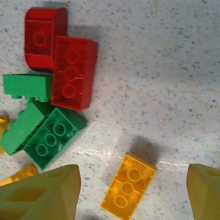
Q: Needed: the hand-frame displacement taking the fingertips to the yellow-orange brick at [128, 187].
A: left by 0.3cm / down by 8.1cm / forward by 6.1cm
